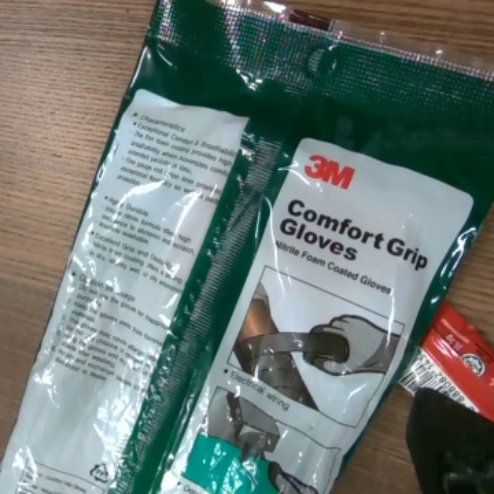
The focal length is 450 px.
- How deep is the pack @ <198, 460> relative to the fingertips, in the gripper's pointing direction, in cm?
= 4.4
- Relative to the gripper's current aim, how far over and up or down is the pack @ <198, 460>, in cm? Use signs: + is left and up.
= [-0.2, -6.8]
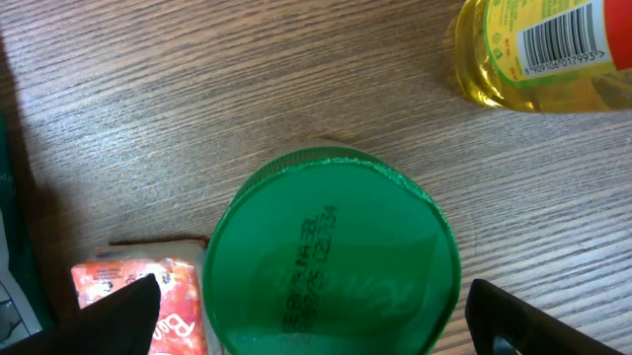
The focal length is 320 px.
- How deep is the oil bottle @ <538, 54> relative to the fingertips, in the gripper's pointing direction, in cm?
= 3.9
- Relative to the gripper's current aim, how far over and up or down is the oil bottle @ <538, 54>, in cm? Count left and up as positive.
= [-7.3, +6.4]
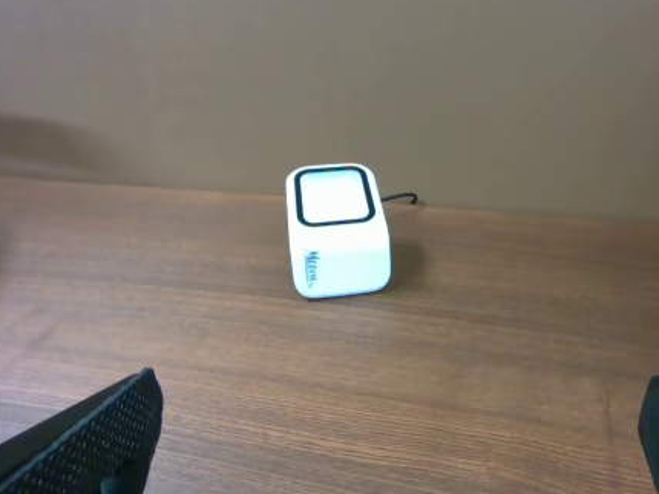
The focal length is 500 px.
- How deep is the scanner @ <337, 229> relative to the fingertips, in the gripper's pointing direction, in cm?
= 32.8
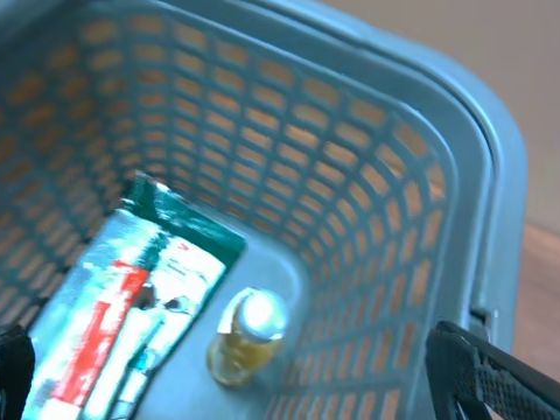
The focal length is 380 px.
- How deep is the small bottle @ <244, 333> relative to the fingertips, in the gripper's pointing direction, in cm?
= 10.7
